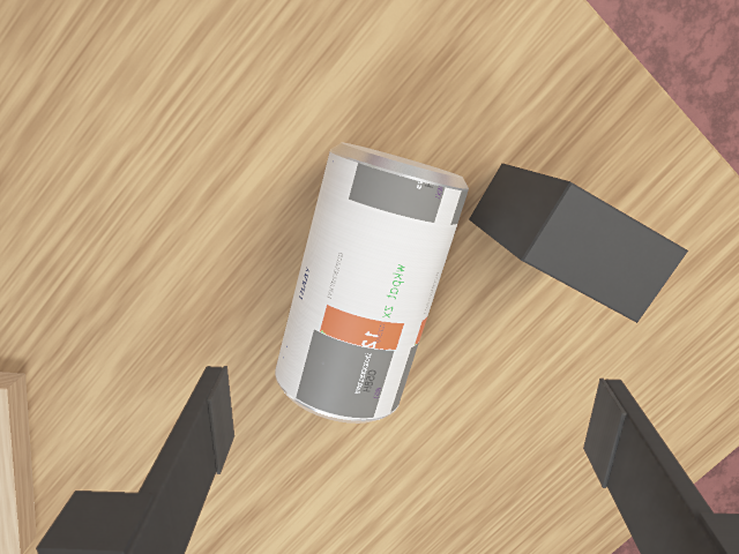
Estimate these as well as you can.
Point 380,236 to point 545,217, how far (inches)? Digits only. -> 2.6
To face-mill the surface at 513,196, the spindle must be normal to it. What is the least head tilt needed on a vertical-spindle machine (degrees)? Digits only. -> 90
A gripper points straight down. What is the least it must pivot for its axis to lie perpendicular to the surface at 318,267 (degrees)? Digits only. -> 52
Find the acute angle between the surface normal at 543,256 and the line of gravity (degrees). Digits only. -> 0
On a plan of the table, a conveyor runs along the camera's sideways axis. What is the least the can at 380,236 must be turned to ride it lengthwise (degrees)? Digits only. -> 75
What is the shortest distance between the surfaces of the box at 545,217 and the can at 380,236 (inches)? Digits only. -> 0.6
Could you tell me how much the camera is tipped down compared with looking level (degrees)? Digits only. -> 73
